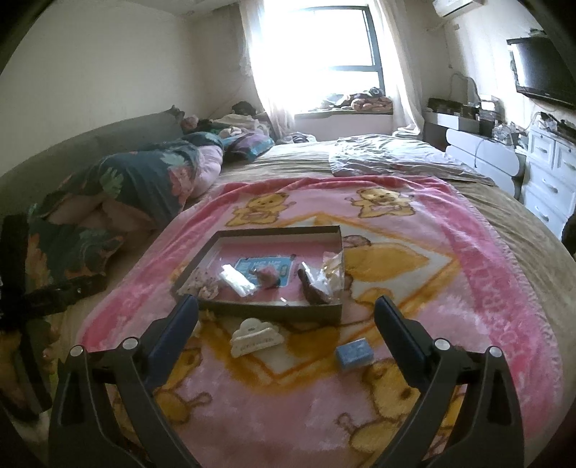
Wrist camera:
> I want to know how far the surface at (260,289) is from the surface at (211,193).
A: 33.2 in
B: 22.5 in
B: 22.5 in
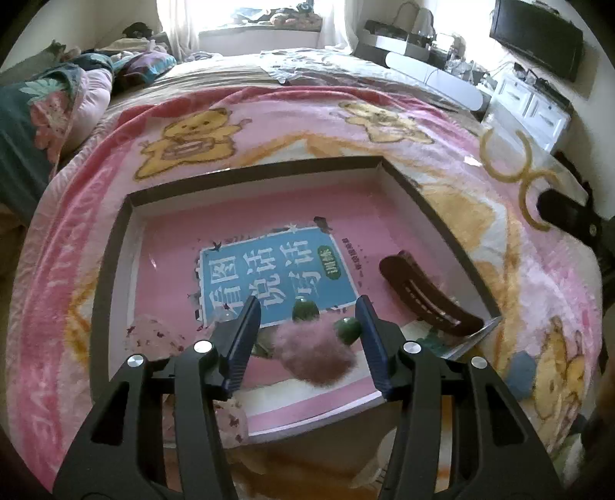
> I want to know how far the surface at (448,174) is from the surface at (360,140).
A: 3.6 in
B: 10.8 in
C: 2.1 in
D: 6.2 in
D: 6.2 in
